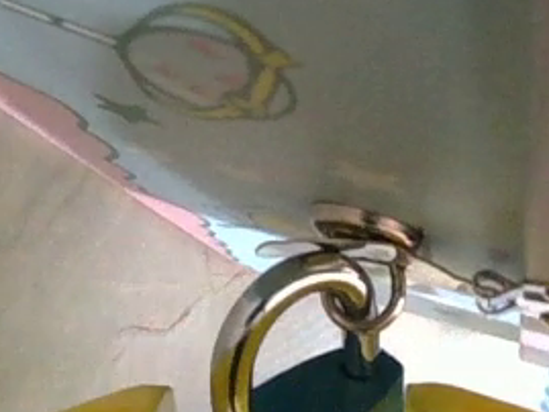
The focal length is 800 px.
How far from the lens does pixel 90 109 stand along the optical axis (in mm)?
81

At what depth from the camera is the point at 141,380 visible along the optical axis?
0.142 meters

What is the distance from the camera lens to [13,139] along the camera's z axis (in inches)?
3.67

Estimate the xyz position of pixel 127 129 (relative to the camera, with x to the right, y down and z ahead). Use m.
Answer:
(-0.015, -0.008, 0.084)

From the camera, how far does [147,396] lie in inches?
3.42

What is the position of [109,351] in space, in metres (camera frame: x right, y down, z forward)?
(-0.026, 0.022, 0.128)

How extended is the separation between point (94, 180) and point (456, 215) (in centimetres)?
5.5

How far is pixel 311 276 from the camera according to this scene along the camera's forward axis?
85mm

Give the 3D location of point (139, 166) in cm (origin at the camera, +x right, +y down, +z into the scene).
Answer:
(-1.7, -0.5, 10.1)

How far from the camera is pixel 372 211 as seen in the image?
0.081m

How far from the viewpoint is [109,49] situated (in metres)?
0.062

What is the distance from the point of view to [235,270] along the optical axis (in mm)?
170

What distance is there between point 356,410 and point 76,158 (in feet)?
0.156

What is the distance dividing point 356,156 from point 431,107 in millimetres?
14

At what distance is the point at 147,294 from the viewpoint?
0.135m

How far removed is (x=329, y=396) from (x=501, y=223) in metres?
0.031

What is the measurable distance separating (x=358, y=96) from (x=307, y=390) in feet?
0.154
